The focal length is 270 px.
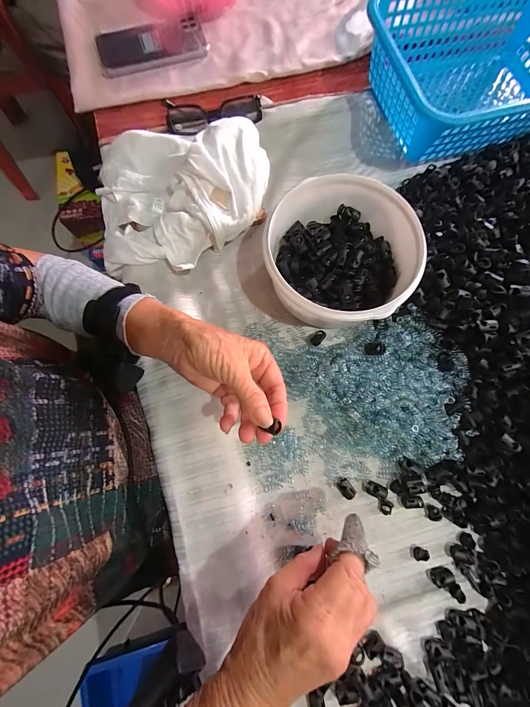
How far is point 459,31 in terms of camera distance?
0.39m

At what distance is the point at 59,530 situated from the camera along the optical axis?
22.1 cm

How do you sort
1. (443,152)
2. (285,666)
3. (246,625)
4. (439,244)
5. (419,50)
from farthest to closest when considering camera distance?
(419,50), (443,152), (439,244), (246,625), (285,666)

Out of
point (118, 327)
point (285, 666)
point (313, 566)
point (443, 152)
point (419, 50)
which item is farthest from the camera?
point (419, 50)

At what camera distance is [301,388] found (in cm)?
31.2

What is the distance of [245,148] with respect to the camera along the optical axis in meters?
0.33

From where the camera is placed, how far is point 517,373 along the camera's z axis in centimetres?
26.7

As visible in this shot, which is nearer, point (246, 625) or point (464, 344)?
point (246, 625)

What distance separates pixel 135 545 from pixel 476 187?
592 mm

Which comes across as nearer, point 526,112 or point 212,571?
point 212,571

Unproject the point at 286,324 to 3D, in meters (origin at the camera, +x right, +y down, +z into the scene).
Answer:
(0.026, -0.036, 0.336)

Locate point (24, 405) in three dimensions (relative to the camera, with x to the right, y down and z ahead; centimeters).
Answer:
(-19.9, 4.3, 22.7)

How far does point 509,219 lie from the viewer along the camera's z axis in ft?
1.02

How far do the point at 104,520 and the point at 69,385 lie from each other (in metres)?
0.14

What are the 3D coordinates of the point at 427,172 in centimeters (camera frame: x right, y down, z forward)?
(21.6, -23.9, 36.4)

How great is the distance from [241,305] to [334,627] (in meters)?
0.30

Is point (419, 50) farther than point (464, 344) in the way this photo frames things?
Yes

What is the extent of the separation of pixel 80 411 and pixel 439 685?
41.8cm

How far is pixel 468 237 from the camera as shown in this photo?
11.67 inches

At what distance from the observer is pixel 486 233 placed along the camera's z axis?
11.90 inches

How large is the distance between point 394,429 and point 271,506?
0.15 m

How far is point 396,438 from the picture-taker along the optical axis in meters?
0.29

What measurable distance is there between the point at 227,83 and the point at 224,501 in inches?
23.06
